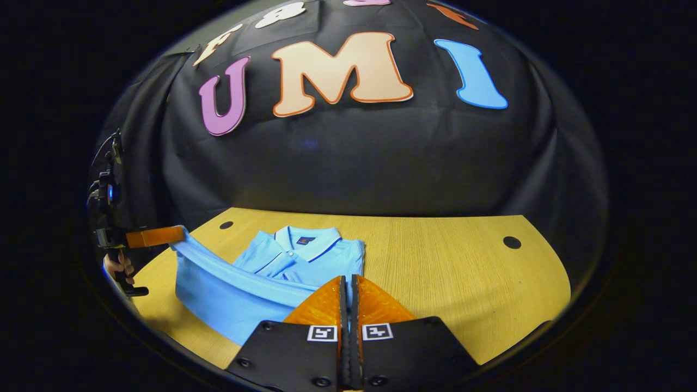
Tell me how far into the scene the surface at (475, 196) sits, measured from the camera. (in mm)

around 410 mm

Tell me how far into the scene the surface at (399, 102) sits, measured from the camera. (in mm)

around 346 mm

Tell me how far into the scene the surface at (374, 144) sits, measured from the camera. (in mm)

around 407 mm

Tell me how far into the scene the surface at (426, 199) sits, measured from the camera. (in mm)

around 449 mm

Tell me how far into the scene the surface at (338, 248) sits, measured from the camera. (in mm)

around 381 mm

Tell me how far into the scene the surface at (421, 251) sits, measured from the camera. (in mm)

around 329 mm

